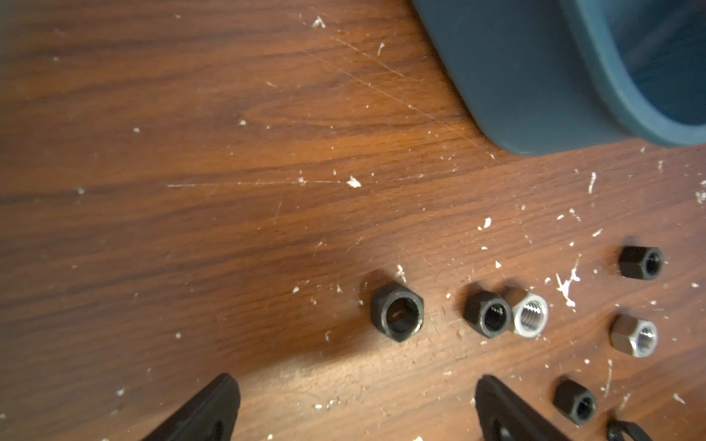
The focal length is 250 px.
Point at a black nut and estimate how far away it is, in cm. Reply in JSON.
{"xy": [395, 304], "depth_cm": 12.5}
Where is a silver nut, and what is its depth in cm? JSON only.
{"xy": [633, 333], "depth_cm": 16.3}
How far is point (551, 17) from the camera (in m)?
0.073
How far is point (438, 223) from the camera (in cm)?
13.3
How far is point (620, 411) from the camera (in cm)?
18.5
